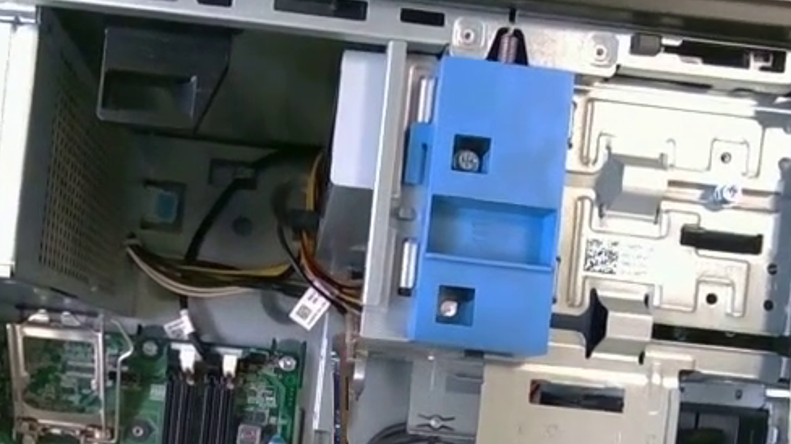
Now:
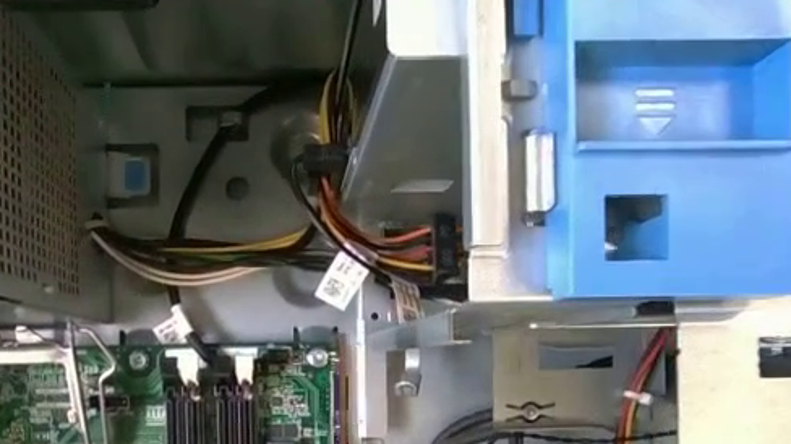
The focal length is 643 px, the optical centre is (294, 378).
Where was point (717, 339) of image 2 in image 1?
[506, 378]
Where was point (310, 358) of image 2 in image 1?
[281, 363]
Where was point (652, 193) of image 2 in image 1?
[467, 287]
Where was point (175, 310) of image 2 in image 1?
[183, 313]
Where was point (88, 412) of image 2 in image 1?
[106, 383]
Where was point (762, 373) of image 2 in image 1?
[532, 401]
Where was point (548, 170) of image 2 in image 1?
[413, 264]
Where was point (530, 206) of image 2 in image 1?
[402, 284]
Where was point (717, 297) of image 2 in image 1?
[507, 352]
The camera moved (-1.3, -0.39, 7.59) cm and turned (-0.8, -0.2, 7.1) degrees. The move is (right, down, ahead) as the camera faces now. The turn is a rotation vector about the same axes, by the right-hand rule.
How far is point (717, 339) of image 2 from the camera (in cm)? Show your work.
In image 1: (506, 378)
Lens distortion: small
Corrected for the turn = (506, 378) rotated by (0.8, 0.2, -7.1) degrees = (506, 343)
Shift in x = 506 − 717 = -211 px
Pixels from centre = 506 − 294 = 212 px
Depth = (focal length × move right − pixels from centre × move ahead) ÷ shift = (643 × (-1.3) − 212 × 7.59) ÷ (-211) = (-835.9 − 1609.08) ÷ (-211) = -2444.98 ÷ (-211) = 11.6 cm
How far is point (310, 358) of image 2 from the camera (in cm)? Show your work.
In image 1: (281, 363)
Lens distortion: small
Corrected for the turn = (281, 363) rotated by (0.8, 0.2, -7.1) degrees = (281, 356)
Shift in x = 281 − 310 = -29 px
Pixels from centre = 281 − 294 = -13 px
Depth = (focal length × move right − pixels from centre × move ahead) ÷ shift = (643 × (-1.3) − (-13) × 7.59) ÷ (-29) = (-835.9 − (-98.67)) ÷ (-29) = -737.23 ÷ (-29) = 25.4 cm
